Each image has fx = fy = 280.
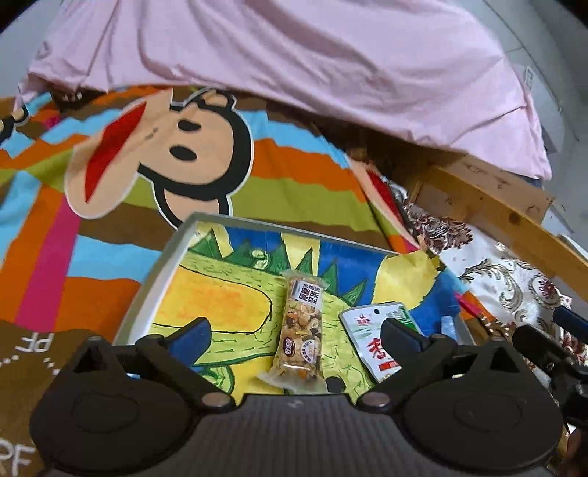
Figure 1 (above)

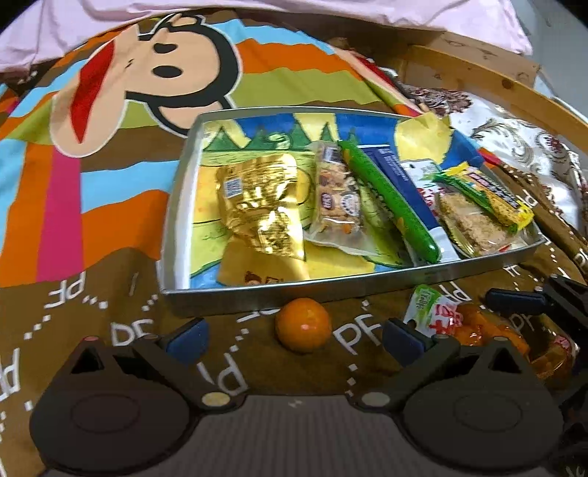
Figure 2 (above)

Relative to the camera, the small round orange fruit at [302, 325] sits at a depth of 14.8 cm.
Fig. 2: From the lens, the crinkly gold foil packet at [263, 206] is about 18.7 cm away.
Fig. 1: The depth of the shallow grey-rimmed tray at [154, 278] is 24.3 cm.
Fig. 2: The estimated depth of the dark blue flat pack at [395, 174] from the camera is 24.9 cm.
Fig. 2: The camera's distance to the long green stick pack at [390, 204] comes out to 20.0 cm.
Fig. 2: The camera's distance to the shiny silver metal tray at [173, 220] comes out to 18.6 cm.
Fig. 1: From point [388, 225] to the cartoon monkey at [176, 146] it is 37.7 cm.
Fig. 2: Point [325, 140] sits 31.9 cm from the camera.
